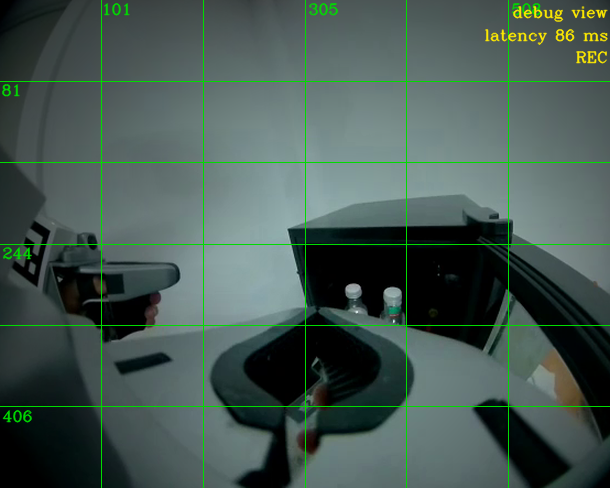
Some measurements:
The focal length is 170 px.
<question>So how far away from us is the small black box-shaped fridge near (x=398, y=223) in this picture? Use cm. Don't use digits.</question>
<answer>Twenty-four centimetres.</answer>
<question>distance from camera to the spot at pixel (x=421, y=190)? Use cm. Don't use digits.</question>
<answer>Forty-three centimetres.</answer>
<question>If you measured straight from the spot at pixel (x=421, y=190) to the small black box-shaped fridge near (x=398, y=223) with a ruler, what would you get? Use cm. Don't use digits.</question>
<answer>Thirty-two centimetres.</answer>
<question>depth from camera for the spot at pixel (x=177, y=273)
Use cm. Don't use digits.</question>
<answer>Seventeen centimetres.</answer>
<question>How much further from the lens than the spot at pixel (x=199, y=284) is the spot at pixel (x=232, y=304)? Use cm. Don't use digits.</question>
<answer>Nine centimetres.</answer>
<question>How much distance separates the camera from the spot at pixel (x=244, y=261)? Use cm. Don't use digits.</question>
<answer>Sixty-seven centimetres.</answer>
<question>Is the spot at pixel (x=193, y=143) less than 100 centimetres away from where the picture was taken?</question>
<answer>Yes.</answer>
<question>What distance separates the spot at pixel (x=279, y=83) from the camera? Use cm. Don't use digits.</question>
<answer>Fifty-seven centimetres.</answer>
